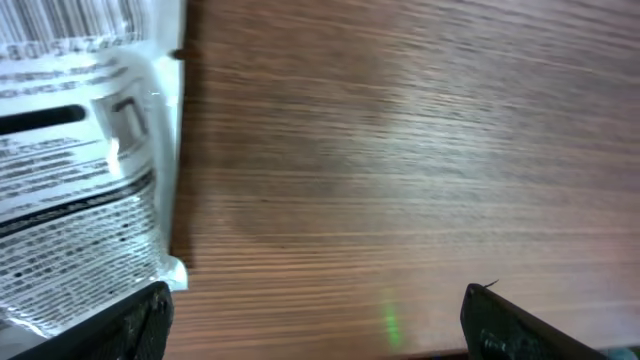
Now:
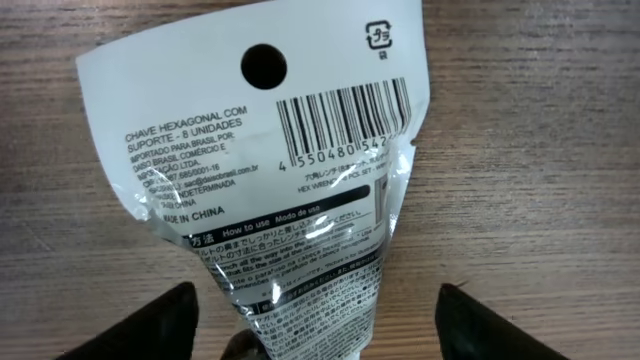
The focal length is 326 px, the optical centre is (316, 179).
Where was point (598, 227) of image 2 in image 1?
[421, 173]
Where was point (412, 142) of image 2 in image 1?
[192, 55]
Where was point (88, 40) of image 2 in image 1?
out of view
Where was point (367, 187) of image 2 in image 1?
[79, 108]
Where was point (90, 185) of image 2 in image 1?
out of view
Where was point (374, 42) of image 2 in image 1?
out of view
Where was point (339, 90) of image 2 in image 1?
out of view
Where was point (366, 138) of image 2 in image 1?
[59, 38]
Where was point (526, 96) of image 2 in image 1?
[330, 12]
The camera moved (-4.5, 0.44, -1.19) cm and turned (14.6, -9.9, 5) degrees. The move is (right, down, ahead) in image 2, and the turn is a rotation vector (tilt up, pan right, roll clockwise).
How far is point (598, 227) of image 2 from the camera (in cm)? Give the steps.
In image 1: (421, 173)
Lens distortion: small
Without the rotation = (421, 173) rotated by (-14.6, 9.9, -5) degrees = (494, 248)
Shift in x = 494 − 598 = -104 px
Pixels from centre = 494 − 316 = 178 px
Depth = (focal length × move right − pixels from centre × move ahead) ÷ shift = (326 × (-4.5) − 178 × (-1.19)) ÷ (-104) = (-1467 − (-211.82)) ÷ (-104) = -1255.18 ÷ (-104) = 12.1 cm
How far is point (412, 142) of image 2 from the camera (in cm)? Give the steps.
In image 1: (192, 55)
Lens distortion: small
Without the rotation = (192, 55) rotated by (-14.6, 9.9, -5) degrees = (252, 155)
Shift in x = 252 − 412 = -160 px
Pixels from centre = 252 − 316 = -64 px
Depth = (focal length × move right − pixels from centre × move ahead) ÷ shift = (326 × (-4.5) − (-64) × (-1.19)) ÷ (-160) = (-1467 − 76.16) ÷ (-160) = -1543.16 ÷ (-160) = 9.6 cm
